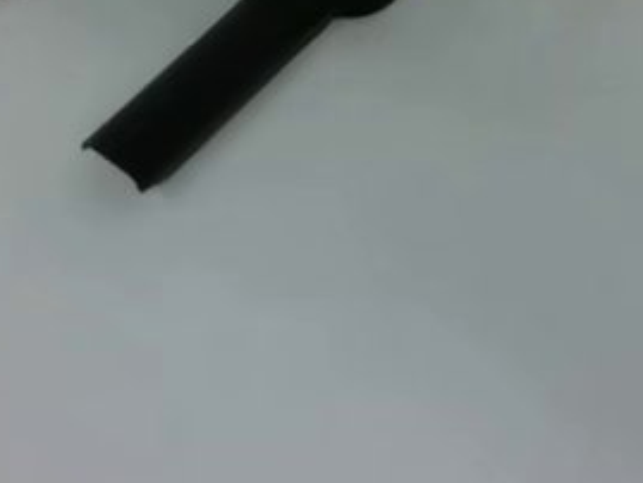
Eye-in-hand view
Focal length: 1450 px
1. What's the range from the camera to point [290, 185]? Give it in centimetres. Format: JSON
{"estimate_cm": 40.8}
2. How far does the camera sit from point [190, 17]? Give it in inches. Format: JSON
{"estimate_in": 16.9}
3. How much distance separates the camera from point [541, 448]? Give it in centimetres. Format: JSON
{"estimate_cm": 38.1}
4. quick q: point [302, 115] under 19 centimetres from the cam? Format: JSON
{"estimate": false}
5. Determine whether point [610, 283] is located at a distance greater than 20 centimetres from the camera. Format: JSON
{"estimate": true}
